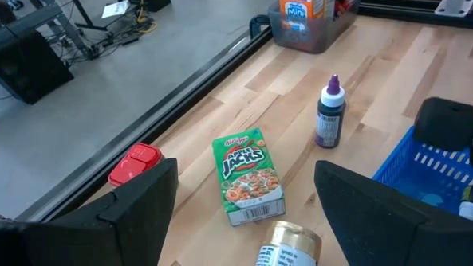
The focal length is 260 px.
Using the usual image convention with the origin at the top-left corner, which has a greater row index: the purple-capped dark bottle at column 329, row 112 or the gold-lidded jar?
the gold-lidded jar
If you faced the camera, which of your ears, left or right, would be farther from the purple-capped dark bottle at column 329, row 112?
right
Sorting the purple-capped dark bottle at column 329, row 112 and the gold-lidded jar by pixel row counted from the top, smallest first, which ends up first in the list: the gold-lidded jar or the purple-capped dark bottle at column 329, row 112?
the purple-capped dark bottle
After giving the photo a quarter turn to the right, is the gripper below or above the gold-lidded jar?
above
